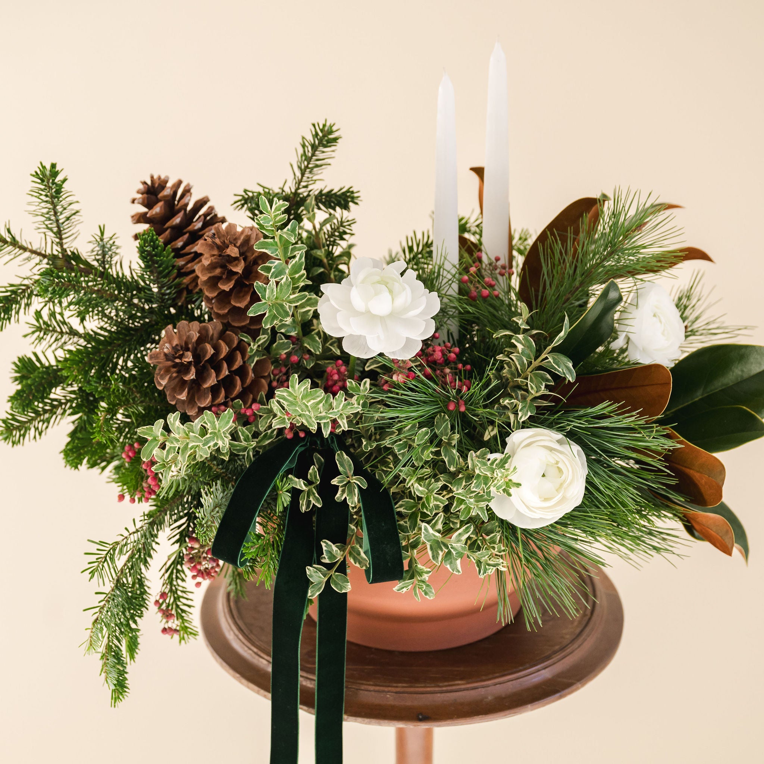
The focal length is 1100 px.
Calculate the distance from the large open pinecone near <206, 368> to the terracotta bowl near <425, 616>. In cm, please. Around 28.5 cm, point to point.
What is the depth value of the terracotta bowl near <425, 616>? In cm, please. Estimated at 94.4 cm.
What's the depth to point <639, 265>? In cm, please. Close to 91.9 cm.
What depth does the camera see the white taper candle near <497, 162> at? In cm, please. I'd estimate 96.2 cm.
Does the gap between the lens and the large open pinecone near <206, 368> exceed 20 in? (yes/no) yes
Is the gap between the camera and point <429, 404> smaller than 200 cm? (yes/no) yes
